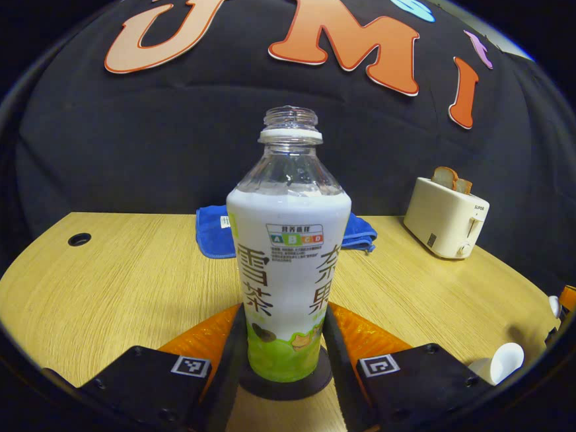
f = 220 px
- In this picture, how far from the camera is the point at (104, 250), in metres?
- 0.271 m
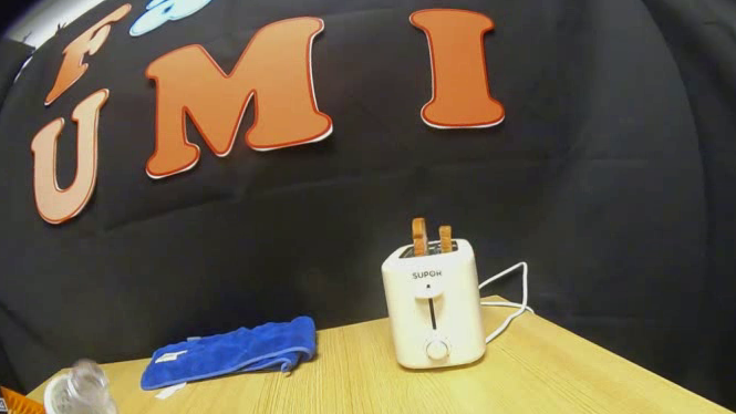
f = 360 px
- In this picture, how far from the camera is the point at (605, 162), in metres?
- 0.598 m
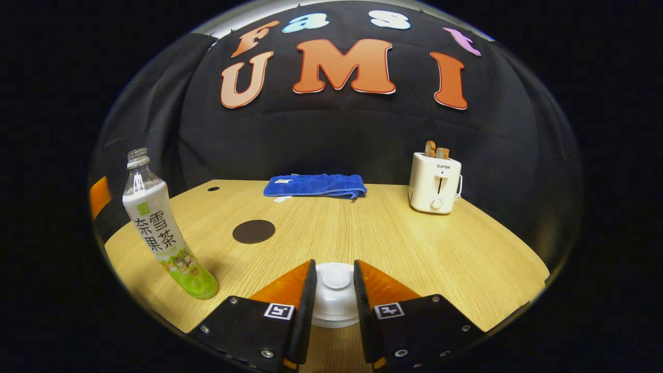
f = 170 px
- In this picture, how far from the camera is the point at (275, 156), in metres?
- 0.659 m
